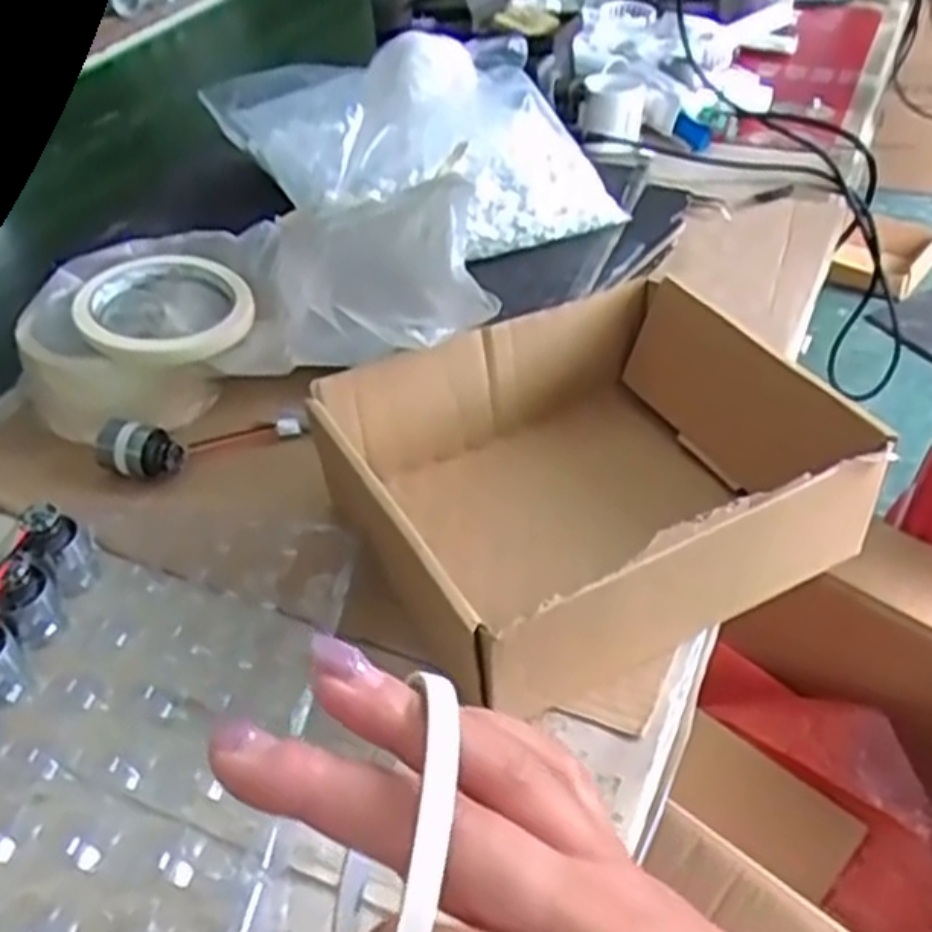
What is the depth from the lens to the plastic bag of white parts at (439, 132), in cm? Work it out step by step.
Edge pixels: (200, 93), (625, 220)
Actual size across the view ≈ 28.2 cm
Size in the image = √((625 − 200)² + (220 − 93)²) = 444 px
Focal length ≈ 970 px
Depth = focal length × actual size ÷ size in the image = 970 × 28.2 ÷ 444 = 61.6 cm
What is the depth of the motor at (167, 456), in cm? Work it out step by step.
Edge pixels: (96, 437), (307, 432)
Actual size across the view ≈ 11.6 cm
Size in the image = √((307 − 96)² + (437 − 432)²) = 211 px
Depth = focal length × actual size ÷ size in the image = 970 × 11.6 ÷ 211 = 53.3 cm
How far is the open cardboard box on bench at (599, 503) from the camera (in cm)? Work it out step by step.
Edge pixels: (462, 701), (883, 425)
Actual size across the view ≈ 24.1 cm
Size in the image = √((883 − 462)² + (701 − 425)²) = 503 px
Depth = focal length × actual size ÷ size in the image = 970 × 24.1 ÷ 503 = 46.5 cm
